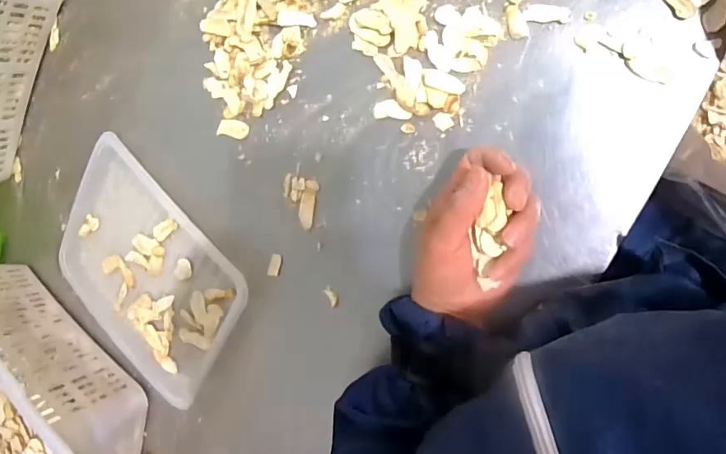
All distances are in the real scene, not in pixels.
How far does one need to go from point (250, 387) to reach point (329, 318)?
13.5 cm

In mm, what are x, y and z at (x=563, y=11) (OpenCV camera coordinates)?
(153, -176, 359)

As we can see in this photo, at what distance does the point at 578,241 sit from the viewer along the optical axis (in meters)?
0.387

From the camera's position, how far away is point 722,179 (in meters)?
0.409

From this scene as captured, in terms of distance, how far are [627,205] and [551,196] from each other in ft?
0.210

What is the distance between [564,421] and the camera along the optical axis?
0.208 metres

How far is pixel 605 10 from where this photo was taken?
0.349 metres

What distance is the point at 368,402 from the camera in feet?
1.302

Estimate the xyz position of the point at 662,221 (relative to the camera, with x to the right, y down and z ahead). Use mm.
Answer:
(294, -5, 441)

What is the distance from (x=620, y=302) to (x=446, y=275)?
5.19 inches

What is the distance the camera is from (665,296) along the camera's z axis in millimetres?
332

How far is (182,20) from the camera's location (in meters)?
0.492

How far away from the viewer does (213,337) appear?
511mm

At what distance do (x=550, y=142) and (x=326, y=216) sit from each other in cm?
20.6

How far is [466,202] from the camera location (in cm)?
34.1

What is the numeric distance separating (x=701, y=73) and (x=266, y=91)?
38.3cm

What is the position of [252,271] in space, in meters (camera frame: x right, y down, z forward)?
(-0.111, 0.043, 0.494)
